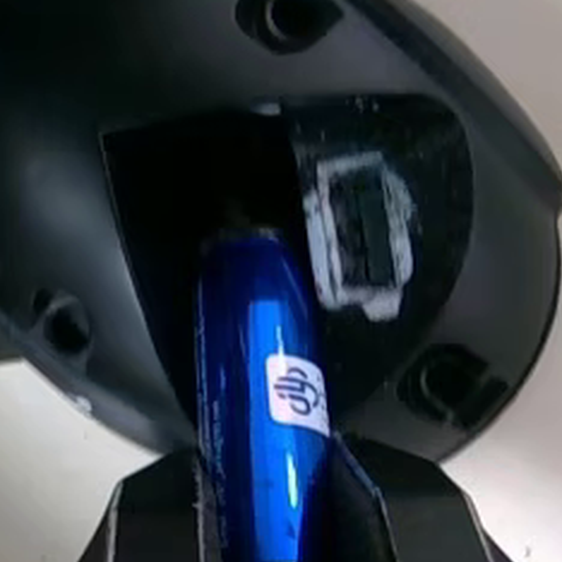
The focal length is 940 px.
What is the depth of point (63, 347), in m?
0.105
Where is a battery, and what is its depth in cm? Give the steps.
Pixel: (265, 433)
Opposite edges: (204, 460), (328, 452)
Size in the image = √((328 − 204)² + (460 − 452)²) = 124 px
True size ≈ 1.3 cm
Distance from the camera = focal length × true size / size in the image = 940 × 1.3 / 124 = 9.9 cm
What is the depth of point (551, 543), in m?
0.115
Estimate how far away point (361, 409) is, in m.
0.101
